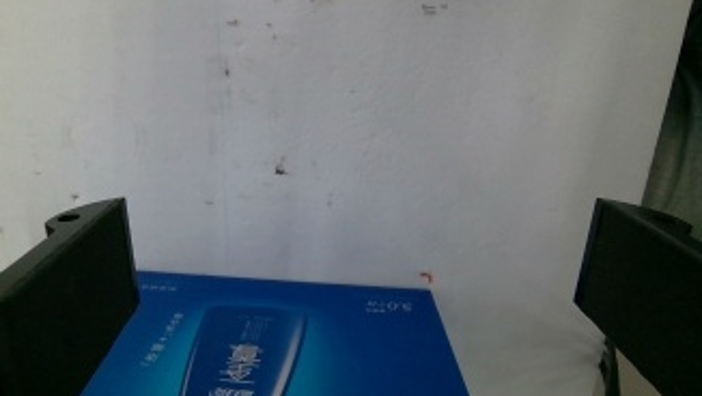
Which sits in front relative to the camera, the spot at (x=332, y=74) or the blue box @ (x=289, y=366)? the blue box @ (x=289, y=366)
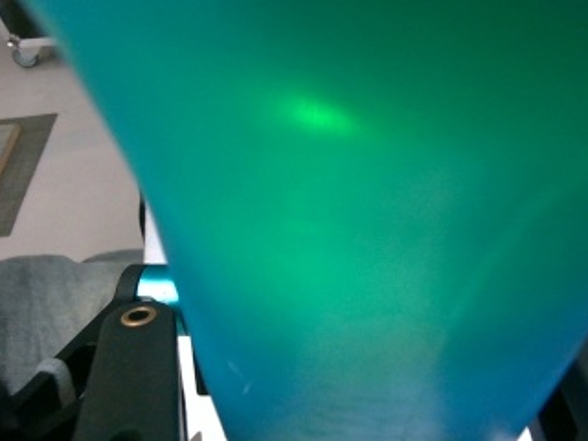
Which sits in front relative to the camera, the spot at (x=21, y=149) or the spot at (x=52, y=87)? the spot at (x=21, y=149)
